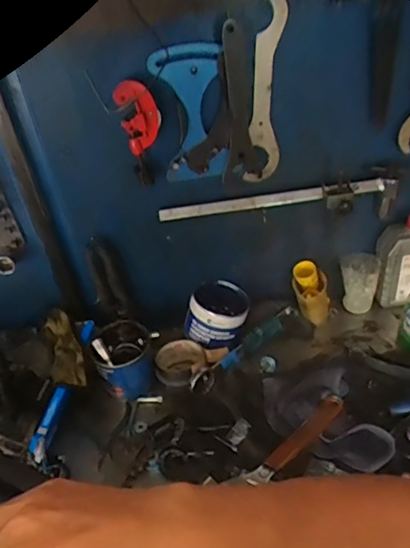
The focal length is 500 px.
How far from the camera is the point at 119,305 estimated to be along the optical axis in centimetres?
89.1

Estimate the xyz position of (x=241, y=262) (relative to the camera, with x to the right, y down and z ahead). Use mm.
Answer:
(65, -21, 874)

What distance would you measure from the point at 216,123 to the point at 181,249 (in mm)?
231

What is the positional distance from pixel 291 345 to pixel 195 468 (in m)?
0.301

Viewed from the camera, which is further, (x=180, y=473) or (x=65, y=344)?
(x=65, y=344)

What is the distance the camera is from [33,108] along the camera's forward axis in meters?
0.692

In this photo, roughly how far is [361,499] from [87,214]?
1.939 ft

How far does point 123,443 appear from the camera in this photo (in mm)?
764

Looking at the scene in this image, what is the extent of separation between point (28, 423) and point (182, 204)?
0.416m

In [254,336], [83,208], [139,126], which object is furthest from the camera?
[254,336]

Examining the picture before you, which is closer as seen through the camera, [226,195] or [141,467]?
[141,467]

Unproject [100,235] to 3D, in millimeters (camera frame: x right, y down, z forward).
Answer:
(-174, -64, 819)

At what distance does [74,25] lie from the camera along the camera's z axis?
622 mm

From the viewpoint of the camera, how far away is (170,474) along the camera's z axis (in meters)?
0.722

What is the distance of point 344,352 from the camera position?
84.2cm

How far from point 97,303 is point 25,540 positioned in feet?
2.066

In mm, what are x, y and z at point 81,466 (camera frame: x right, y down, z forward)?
(-186, 289, 750)

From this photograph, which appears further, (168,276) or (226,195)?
(168,276)

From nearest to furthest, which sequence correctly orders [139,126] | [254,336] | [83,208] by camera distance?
1. [139,126]
2. [83,208]
3. [254,336]

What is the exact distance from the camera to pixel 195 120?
0.722m

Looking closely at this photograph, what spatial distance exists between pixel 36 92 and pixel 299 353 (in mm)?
616

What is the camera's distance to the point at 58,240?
2.641ft

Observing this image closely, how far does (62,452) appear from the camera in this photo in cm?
77.1
